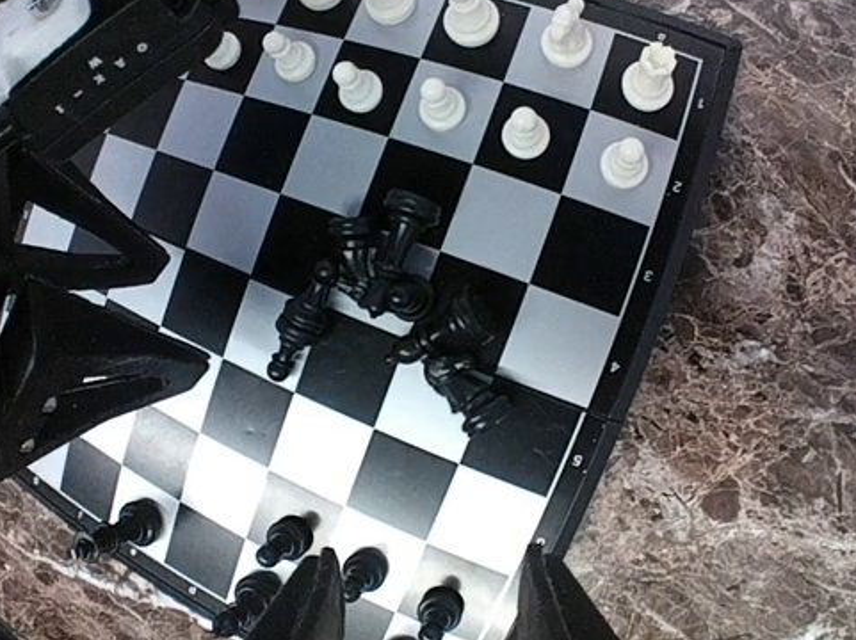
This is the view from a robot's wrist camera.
Query: How far above or below the gripper's pointing line does the white chessmen at pixel (470, 15) sit in the in-hand camera, in inches?
Result: Roughly 3.2 inches up.
Query: Checking: how far is the small black pawn at pixel (367, 566) from my camera right now, in inches?
Result: I'd estimate 7.8 inches.
Query: lateral delta fingertips to the small black pawn at pixel (367, 566)
I need it in inches.
Result: Probably 0.9 inches left.
Query: Before grasping the board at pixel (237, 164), should you move the gripper right?
Result: no
